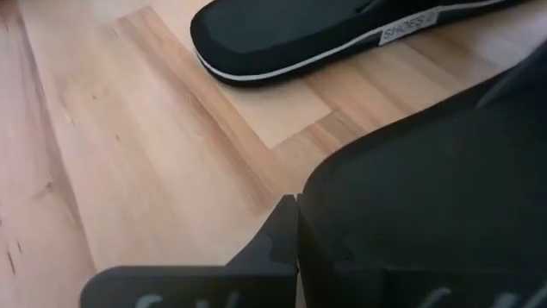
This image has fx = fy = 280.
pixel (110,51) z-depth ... 7.3 in
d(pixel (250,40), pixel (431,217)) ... 4.9 in
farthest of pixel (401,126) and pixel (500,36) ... pixel (500,36)
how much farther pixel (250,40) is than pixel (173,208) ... 1.3 in
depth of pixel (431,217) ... 4.6 in
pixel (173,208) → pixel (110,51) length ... 5.1 in
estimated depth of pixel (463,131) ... 5.3 in
